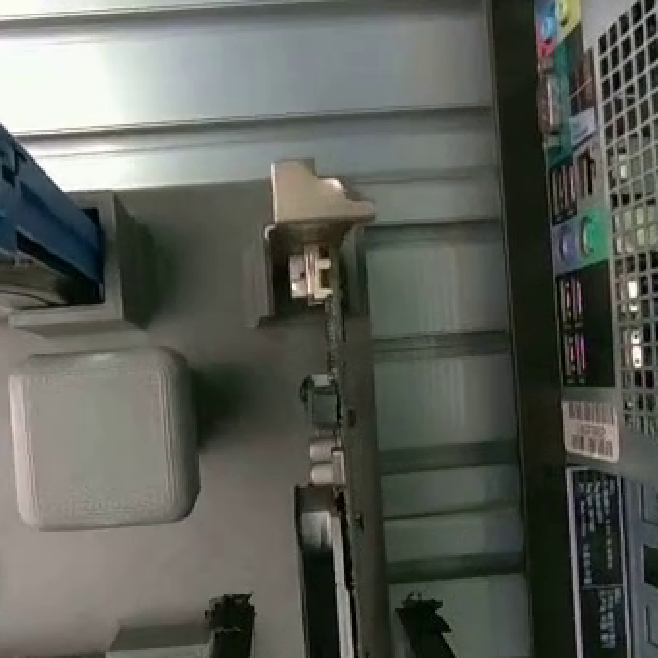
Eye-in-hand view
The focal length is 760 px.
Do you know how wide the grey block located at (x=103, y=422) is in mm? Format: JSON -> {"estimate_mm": 29}
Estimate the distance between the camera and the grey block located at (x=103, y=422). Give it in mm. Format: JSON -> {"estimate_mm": 122}
